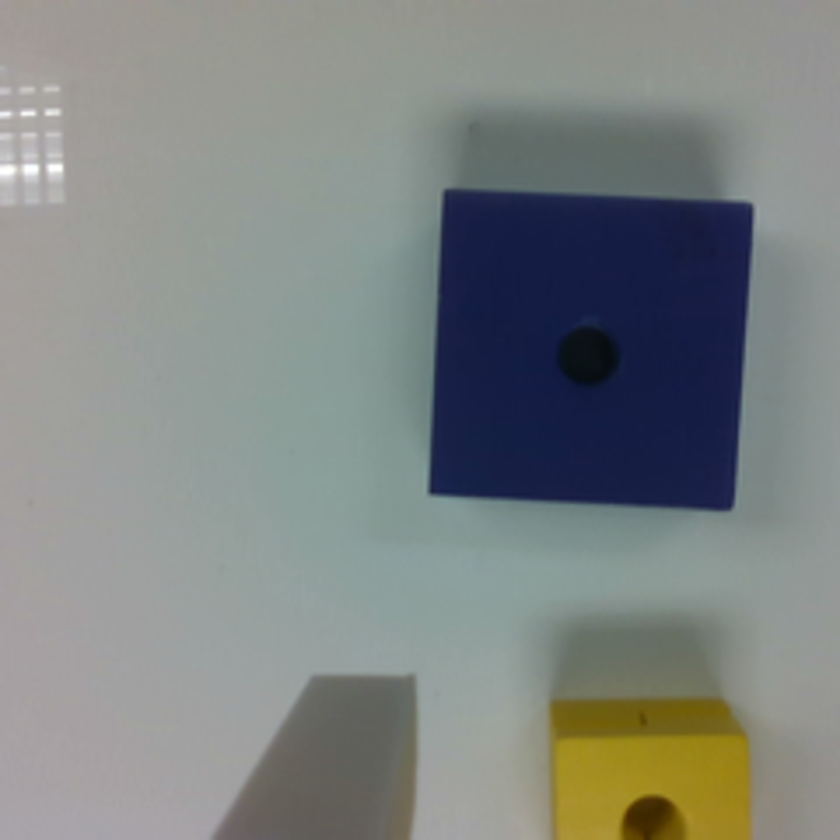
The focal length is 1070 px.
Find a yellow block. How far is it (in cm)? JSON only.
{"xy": [645, 768], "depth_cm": 28.1}
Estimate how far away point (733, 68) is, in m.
0.30
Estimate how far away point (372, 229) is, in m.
0.30
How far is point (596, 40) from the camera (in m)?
0.30
